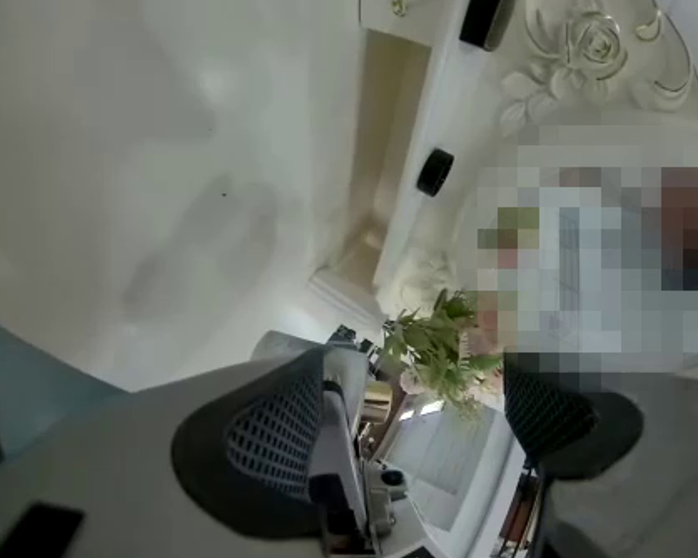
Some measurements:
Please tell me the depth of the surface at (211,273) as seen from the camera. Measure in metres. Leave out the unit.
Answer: 0.220
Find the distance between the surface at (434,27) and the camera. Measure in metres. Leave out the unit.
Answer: 0.115
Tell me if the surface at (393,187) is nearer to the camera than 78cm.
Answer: Yes.
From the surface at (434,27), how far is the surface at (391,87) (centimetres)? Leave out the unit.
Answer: 14.3
